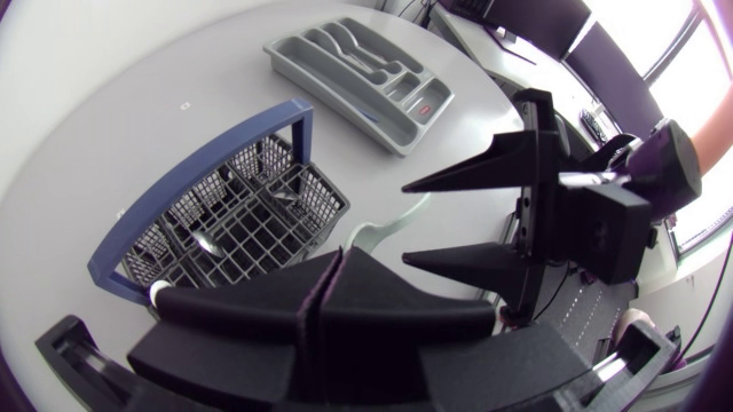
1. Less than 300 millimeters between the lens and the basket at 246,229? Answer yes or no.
Yes.
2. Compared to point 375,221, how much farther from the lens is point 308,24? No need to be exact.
About 230 millimeters.
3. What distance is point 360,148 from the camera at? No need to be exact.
About 452 millimeters.
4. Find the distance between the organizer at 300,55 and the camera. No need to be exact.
About 512 millimeters.
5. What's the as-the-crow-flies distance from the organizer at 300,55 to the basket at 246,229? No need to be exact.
About 439 millimeters.
